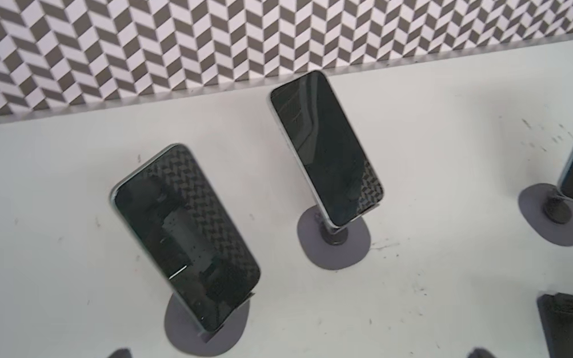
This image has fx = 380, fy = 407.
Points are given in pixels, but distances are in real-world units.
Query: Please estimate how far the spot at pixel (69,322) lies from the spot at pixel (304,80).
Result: about 33.0 centimeters
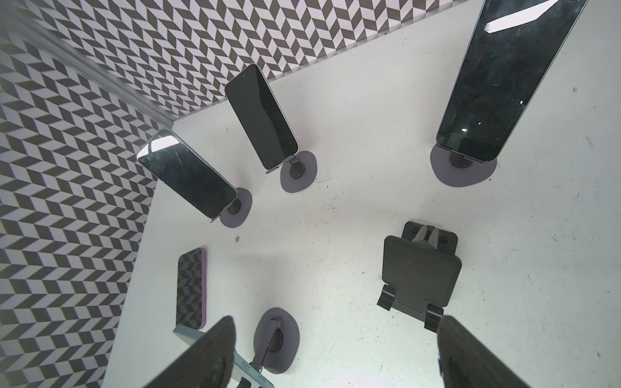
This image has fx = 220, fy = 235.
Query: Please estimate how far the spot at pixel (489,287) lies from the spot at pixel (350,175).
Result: about 24.4 centimeters
